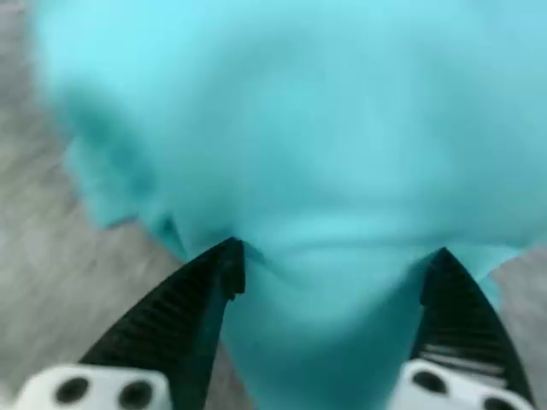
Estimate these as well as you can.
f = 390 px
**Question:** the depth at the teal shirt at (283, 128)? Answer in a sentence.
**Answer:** The range from the camera to the teal shirt at (283, 128) is 123 mm.

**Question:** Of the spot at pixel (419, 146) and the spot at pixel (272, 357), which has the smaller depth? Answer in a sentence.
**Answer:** Between the spot at pixel (419, 146) and the spot at pixel (272, 357), the one that comes first in depth is the spot at pixel (419, 146).

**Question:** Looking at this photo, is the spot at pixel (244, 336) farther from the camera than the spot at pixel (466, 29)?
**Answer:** yes

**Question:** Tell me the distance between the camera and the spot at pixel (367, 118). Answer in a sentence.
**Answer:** The range from the camera to the spot at pixel (367, 118) is 120 mm.

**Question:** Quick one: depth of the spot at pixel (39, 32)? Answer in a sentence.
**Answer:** The range from the camera to the spot at pixel (39, 32) is 125 mm.

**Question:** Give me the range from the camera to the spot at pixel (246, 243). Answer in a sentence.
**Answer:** The spot at pixel (246, 243) sits 135 mm from the camera.

